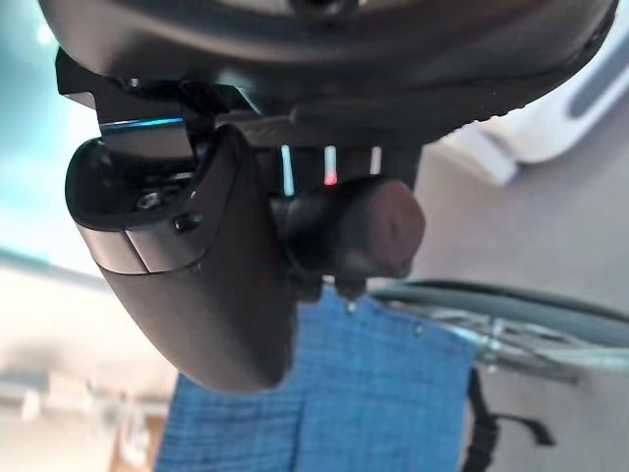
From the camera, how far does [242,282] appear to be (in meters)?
0.07

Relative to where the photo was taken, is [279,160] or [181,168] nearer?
[181,168]

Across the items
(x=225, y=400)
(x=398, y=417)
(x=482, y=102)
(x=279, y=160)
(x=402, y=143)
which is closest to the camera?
(x=482, y=102)

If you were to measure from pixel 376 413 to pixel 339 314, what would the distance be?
8.9 cm

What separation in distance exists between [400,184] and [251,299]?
51mm

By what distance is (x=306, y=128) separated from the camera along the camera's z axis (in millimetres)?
71

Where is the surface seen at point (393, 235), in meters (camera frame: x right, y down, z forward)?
(0.022, -0.003, 0.082)

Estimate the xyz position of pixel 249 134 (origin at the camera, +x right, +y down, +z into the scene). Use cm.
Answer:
(-1.9, -3.3, 8.7)

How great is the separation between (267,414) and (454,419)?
229 mm

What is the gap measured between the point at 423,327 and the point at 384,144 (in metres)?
0.28

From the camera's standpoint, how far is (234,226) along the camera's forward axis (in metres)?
0.06

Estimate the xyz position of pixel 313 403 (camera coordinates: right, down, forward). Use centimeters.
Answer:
(0.0, 11.3, 21.2)

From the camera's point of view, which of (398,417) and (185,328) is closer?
(185,328)

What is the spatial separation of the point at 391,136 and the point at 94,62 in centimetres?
6.1

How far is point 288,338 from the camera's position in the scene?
3.39 inches

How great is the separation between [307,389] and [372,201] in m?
0.18

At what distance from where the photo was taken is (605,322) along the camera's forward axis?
21.4cm

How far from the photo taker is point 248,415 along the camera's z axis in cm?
18.3

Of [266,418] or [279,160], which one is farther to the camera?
[266,418]

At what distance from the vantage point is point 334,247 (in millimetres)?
79

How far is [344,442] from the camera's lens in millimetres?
223

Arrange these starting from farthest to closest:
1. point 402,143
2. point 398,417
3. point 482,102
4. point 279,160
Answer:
point 398,417
point 279,160
point 402,143
point 482,102

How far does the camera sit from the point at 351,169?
12.0 centimetres
